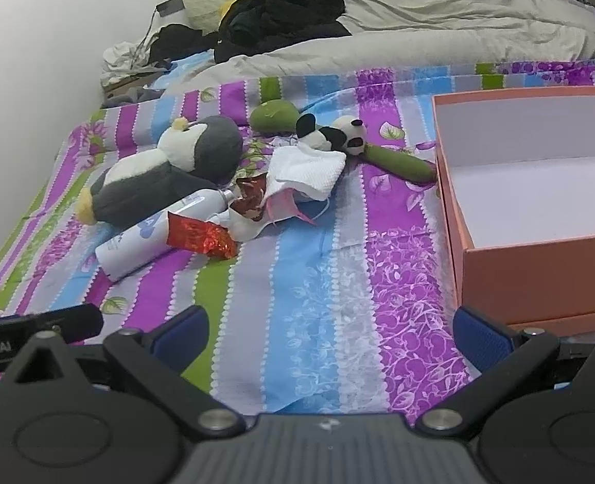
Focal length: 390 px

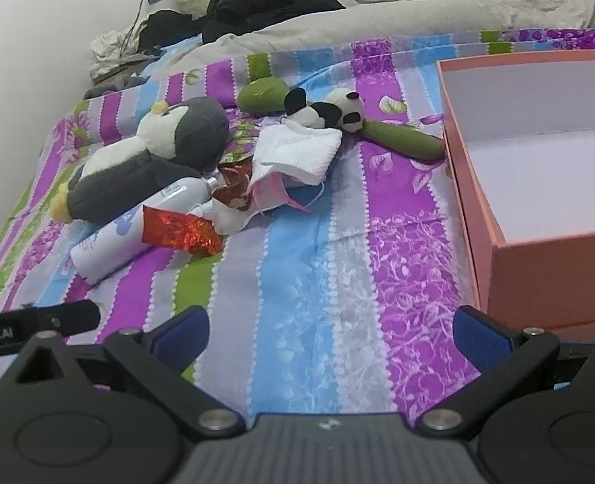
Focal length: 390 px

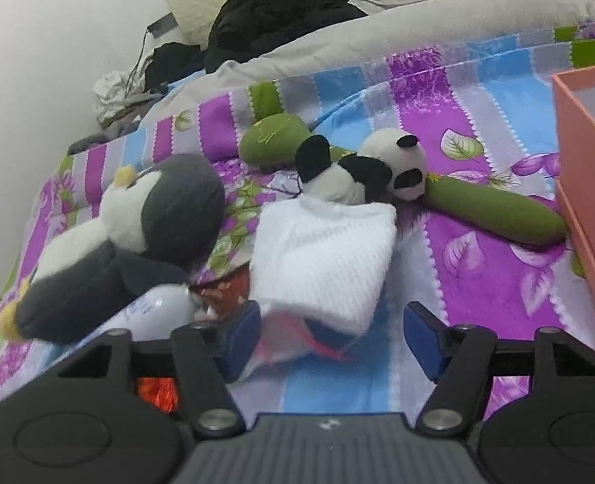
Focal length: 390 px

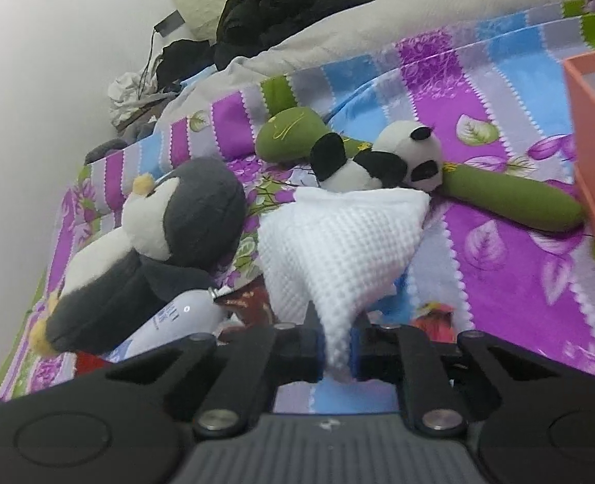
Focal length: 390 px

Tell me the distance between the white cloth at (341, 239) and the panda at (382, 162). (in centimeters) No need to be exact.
~17 centimeters
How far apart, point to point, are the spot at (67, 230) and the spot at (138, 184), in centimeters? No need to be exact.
That's roughly 55 centimeters.
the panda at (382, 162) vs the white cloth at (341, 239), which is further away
The panda is more distant.
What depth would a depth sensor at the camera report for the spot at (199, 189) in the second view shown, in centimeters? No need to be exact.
Close to 51 centimeters.
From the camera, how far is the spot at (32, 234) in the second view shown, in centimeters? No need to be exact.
I'd say 67 centimeters.
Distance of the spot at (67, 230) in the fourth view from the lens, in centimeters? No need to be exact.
81 centimeters or so.
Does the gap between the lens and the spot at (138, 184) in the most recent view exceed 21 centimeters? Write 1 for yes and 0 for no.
1
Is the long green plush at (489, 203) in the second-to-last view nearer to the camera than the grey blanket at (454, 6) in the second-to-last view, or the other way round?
That's the long green plush.
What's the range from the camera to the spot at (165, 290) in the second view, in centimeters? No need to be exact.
42 centimeters from the camera.
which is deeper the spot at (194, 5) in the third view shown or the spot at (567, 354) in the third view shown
The spot at (194, 5) in the third view shown sits farther back.
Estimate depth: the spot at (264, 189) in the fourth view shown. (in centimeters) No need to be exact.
Roughly 46 centimeters from the viewpoint.
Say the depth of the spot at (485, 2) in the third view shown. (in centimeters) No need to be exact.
The spot at (485, 2) in the third view shown sits about 44 centimeters away.
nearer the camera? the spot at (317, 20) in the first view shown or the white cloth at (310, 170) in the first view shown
Closer: the white cloth at (310, 170) in the first view shown
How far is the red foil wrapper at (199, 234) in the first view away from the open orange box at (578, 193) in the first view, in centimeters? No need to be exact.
51 centimeters
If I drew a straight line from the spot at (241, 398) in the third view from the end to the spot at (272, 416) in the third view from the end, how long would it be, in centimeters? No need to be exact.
~25 centimeters
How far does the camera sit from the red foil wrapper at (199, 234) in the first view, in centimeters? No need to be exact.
51 centimeters.
